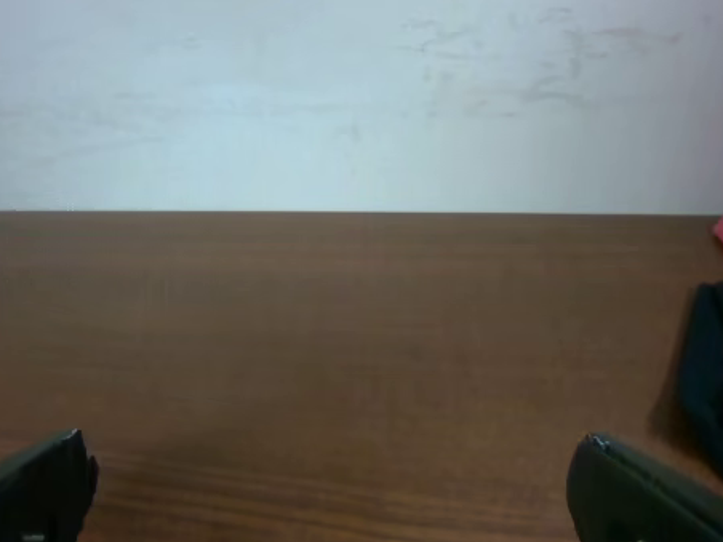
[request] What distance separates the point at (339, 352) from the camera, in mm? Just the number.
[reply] 401
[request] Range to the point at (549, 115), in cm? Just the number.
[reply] 56.9
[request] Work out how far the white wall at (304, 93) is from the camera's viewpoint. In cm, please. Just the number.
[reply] 57.7
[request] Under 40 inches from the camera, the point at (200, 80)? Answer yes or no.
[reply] Yes.
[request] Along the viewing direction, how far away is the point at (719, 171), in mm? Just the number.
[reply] 583
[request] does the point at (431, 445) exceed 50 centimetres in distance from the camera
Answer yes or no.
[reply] No.
